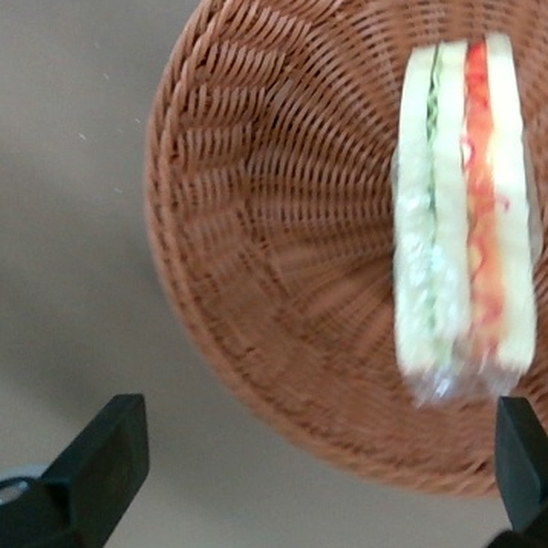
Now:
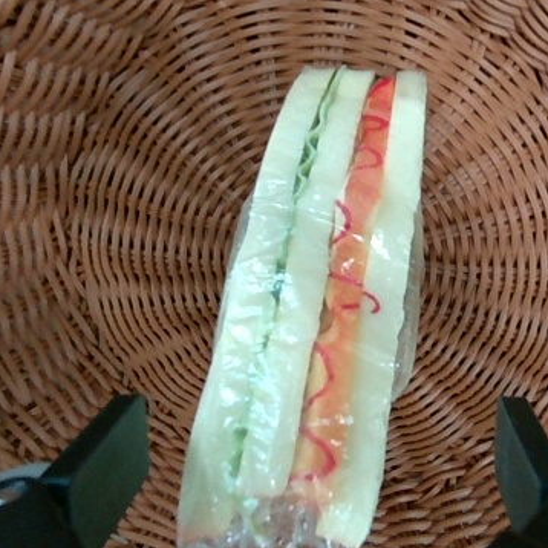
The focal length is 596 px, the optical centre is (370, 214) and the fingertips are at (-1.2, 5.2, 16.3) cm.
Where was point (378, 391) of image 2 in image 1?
[520, 263]
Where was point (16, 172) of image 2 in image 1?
[213, 174]
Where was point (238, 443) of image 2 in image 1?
[430, 307]
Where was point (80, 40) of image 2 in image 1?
[245, 66]
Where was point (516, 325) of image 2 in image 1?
out of view
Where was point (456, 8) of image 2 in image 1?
out of view
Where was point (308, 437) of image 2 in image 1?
[478, 296]
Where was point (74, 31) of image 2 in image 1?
[241, 60]
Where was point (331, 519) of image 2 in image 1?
[505, 352]
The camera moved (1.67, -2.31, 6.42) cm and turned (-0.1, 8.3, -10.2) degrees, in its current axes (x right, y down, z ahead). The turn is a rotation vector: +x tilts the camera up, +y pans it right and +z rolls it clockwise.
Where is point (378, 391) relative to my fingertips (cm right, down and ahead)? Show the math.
In image 1: (520, 263)
Lens distortion: small
With the camera's turn undone = (520, 263) rotated by (0.1, -8.3, 10.2) degrees = (421, 278)
Shift in y = 278 - 391 = -113 px
Pixels from centre = 278 - 214 = 64 px
Depth = (focal length · move down - pixels from centre · move ahead) / shift = (596 · (-2.31) - 64 · 6.42) / (-113) = (-1376.76 - 410.88) / (-113) = -1787.64 / (-113) = 15.8 cm
Right of the camera = (x - centre x) · depth / focal length = (378 - 370) · 15.8 / 596 = 0.2 cm
Down from the camera = (y - centre y) · depth / focal length = (391 - 214) · 15.8 / 596 = 4.7 cm
Offset = (right, down, depth) - fingertips = (0.2, 4.7, 15.8) - (-1.2, 5.2, 16.3) = (1.4, -0.5, -0.5) cm
Between the fingers? yes
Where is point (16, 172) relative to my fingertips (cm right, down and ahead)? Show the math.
In image 1: (213, 174)
Lens distortion: small
With the camera's turn undone = (213, 174) rotated by (0.1, -8.3, 10.2) degrees = (127, 134)
Shift in x = 127 - 16 = 111 px
Pixels from centre = 127 - 370 = -243 px
Depth = (focal length · move right - pixels from centre · move ahead) / shift = (596 · 1.67 - (-243) · 6.42) / 111 = (995.32 - (-1560.06)) / 111 = 2555.38 / 111 = 23.0 cm
Right of the camera ≈ -13.8 cm
Down from the camera ≈ -1.7 cm
Offset = (right, down, depth) - fingertips = (-13.8, -1.7, 23.0) - (-1.2, 5.2, 16.3) = (-12.6, -6.9, 6.7) cm
Between the fingers? no
